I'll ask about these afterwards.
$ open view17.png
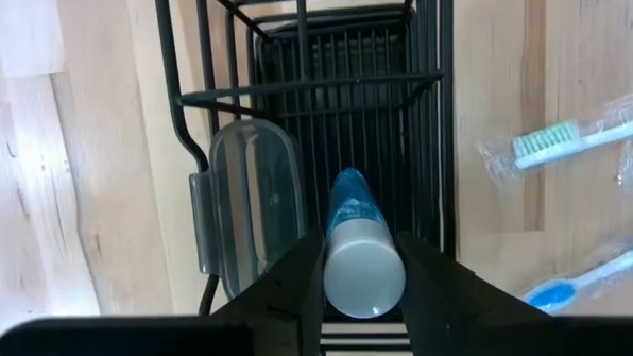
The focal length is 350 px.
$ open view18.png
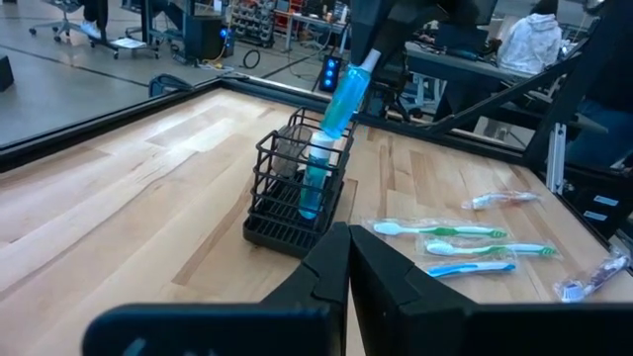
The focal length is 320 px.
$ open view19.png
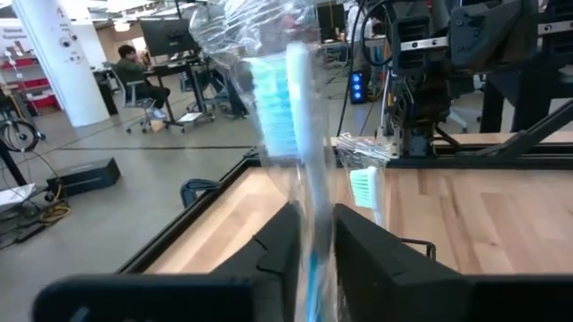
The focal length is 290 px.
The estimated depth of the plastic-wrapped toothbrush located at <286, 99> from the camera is 97mm.
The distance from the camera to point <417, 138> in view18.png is 746mm.
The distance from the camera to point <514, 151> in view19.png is 504mm.
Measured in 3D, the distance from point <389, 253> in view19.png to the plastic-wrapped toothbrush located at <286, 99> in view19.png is 58mm.
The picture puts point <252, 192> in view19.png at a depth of 586mm.
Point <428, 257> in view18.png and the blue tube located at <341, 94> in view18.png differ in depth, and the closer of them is the blue tube located at <341, 94> in view18.png.
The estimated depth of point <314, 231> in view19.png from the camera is 98mm.
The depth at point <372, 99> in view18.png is 721mm.
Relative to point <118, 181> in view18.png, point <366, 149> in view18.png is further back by 236mm.
